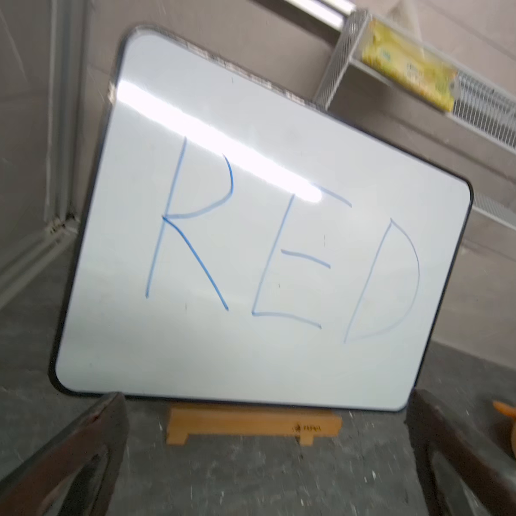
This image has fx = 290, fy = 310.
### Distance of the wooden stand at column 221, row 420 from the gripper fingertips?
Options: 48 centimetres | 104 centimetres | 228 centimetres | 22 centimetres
22 centimetres

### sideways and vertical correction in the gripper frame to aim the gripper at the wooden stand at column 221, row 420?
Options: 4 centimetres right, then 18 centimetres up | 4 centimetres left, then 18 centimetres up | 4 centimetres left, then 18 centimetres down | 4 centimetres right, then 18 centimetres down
4 centimetres left, then 18 centimetres down

